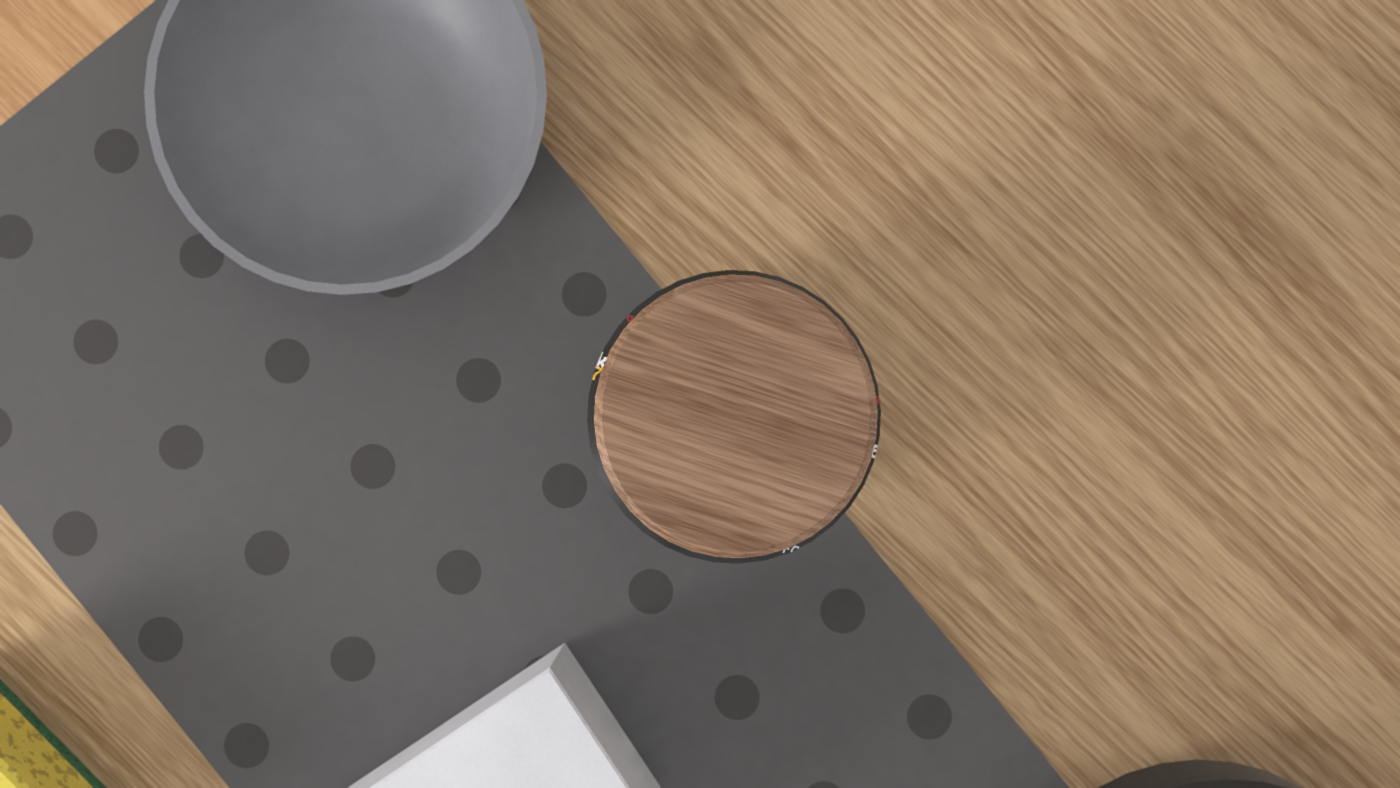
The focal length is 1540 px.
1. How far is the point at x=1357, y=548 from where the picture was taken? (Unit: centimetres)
49.2 centimeters.
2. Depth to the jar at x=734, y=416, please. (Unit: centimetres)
36.2 centimeters.
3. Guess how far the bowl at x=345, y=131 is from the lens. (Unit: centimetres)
48.9 centimeters.
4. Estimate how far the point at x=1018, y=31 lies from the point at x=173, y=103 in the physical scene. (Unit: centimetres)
26.5 centimeters.
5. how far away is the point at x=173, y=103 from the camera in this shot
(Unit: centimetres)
46.7 centimeters.
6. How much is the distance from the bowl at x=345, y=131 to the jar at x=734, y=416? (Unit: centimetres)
19.7 centimeters.
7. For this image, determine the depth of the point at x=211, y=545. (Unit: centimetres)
49.1 centimeters.
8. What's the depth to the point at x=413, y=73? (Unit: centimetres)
49.0 centimeters.
